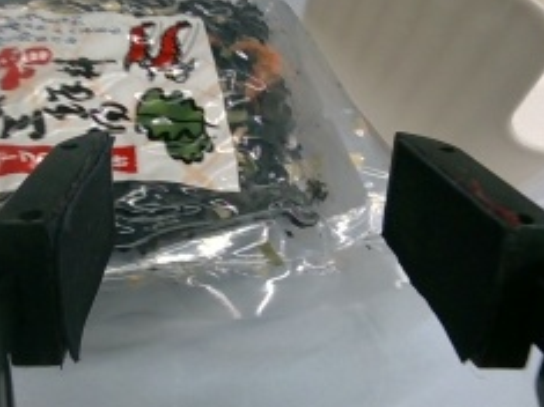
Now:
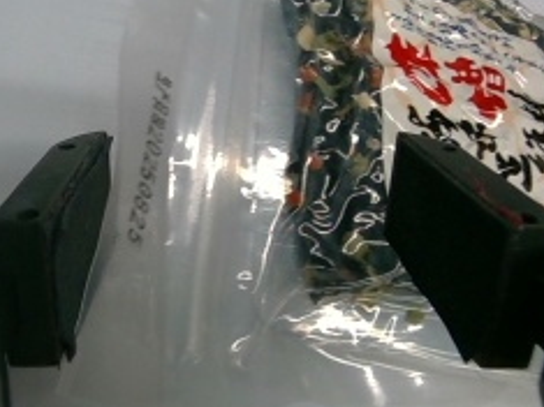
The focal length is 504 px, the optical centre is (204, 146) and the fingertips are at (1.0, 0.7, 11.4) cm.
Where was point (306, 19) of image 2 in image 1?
out of view
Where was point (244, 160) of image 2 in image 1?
out of view
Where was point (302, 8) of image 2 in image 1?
out of view
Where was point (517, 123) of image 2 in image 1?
[43, 85]
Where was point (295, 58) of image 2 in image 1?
out of view
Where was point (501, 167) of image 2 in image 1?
[9, 127]
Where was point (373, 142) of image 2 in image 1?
out of view
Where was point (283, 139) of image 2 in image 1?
out of view
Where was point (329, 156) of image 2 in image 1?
out of view
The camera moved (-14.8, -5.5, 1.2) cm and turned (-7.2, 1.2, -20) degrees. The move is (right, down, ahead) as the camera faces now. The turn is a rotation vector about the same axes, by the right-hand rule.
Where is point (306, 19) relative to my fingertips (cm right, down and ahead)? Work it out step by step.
In image 1: out of view, so can't triangulate
Estimated depth ≈ 15.4 cm
Right of the camera = (x − centre x) × depth / focal length = (306 − 204) × 15.4 / 504 = 3.1 cm
Down from the camera = (y − centre y) × depth / focal length = (19 − 146) × 15.4 / 504 = -3.9 cm
From the fingertips = (right, down, depth) − fingertips = (3.1, -3.9, 15.4) − (1.0, 0.7, 11.4) = (2.1, -4.6, 4.0) cm
Between the fingers? no
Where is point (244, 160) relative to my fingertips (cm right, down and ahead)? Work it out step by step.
In image 1: out of view, so can't triangulate
Estimated depth ≈ 12.5 cm
Right of the camera = (x − centre x) × depth / focal length = (244 − 204) × 12.5 / 504 = 1.0 cm
Down from the camera = (y − centre y) × depth / focal length = (160 − 146) × 12.5 / 504 = 0.3 cm
From the fingertips = (right, down, depth) − fingertips = (1.0, 0.3, 12.5) − (1.0, 0.7, 11.4) = (0.0, -0.4, 1.1) cm
Between the fingers? maybe
